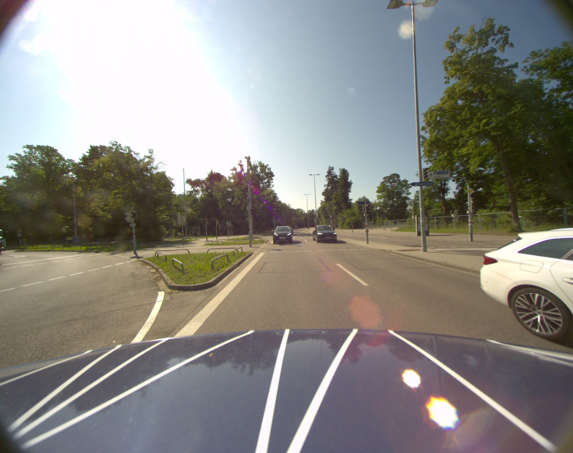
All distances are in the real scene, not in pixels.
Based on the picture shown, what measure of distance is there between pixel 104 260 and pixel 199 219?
48.4 m

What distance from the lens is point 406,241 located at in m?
19.0

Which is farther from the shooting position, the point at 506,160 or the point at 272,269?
the point at 506,160

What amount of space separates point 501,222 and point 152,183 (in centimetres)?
4501

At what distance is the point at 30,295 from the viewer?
5867mm

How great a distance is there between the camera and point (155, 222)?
32.4 m

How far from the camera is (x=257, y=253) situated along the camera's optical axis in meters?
13.2

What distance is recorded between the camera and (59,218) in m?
46.4

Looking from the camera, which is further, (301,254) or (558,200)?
(558,200)

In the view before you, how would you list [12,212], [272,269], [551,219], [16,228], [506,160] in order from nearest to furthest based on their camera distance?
[272,269] < [551,219] < [506,160] < [12,212] < [16,228]

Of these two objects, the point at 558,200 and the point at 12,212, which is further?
the point at 12,212

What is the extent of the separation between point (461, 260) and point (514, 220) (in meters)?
22.4

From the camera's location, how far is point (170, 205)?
1374 inches

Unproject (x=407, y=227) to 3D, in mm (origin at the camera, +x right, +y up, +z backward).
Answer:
(22582, 141, -37788)

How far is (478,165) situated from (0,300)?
37.2 m

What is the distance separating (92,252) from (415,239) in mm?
30501

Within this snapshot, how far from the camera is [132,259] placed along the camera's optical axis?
12.7 m

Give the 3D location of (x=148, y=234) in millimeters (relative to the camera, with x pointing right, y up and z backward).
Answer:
(-20806, -888, -30092)

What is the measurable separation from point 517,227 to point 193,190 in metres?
72.8

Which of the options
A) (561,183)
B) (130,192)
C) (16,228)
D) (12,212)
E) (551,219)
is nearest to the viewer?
(561,183)

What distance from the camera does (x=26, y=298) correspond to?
564cm

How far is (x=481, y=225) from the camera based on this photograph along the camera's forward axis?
2316 centimetres

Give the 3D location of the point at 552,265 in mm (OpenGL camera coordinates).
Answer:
(3354, -462, -2546)
